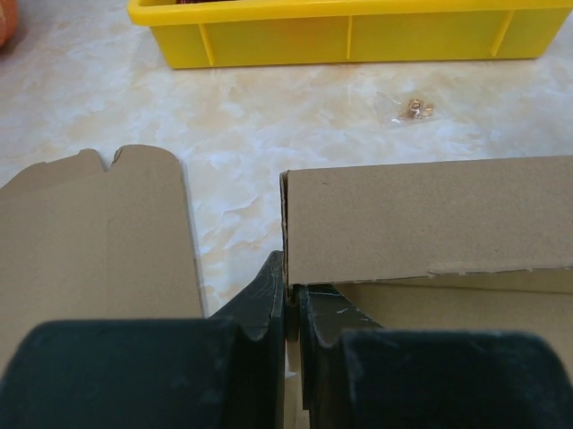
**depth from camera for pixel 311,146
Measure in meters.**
0.267

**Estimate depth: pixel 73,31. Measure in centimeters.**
39.6

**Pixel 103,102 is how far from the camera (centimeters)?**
31.8

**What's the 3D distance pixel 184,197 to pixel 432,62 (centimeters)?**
25.0

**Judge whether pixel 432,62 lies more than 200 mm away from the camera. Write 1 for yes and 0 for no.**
1

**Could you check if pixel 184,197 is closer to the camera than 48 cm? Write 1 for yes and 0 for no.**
1

